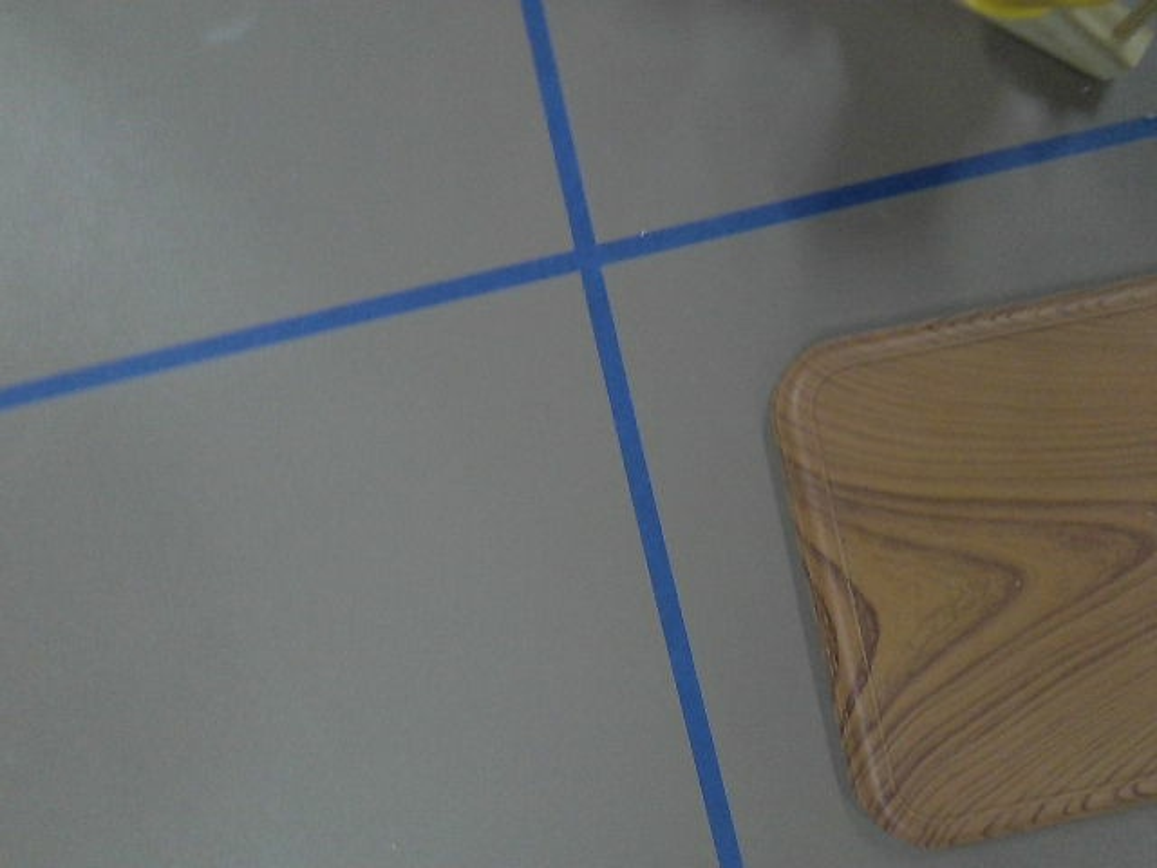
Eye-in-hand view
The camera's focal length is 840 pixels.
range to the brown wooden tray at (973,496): 13.9in
